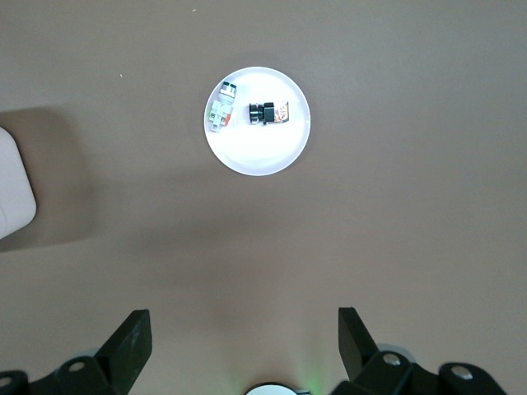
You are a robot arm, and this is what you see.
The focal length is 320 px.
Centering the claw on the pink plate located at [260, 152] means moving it 1 cm right and 9 cm up.
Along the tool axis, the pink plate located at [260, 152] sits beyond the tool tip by 43 cm.
